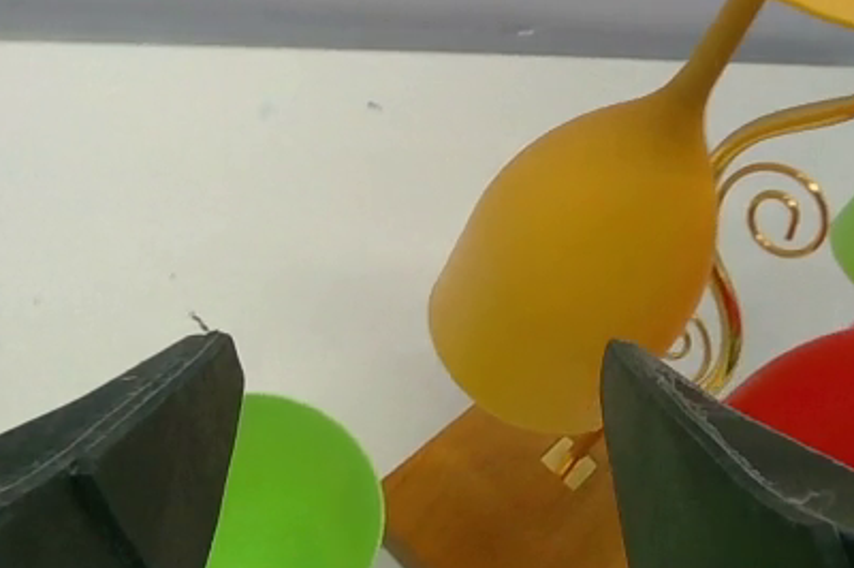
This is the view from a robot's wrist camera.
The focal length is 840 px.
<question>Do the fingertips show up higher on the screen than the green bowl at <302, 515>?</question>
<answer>yes</answer>
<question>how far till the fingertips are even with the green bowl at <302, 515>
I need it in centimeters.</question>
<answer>3.2 centimeters</answer>
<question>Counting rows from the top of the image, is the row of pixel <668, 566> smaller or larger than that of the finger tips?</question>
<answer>larger</answer>
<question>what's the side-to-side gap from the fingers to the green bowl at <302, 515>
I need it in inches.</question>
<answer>1.8 inches to the left</answer>
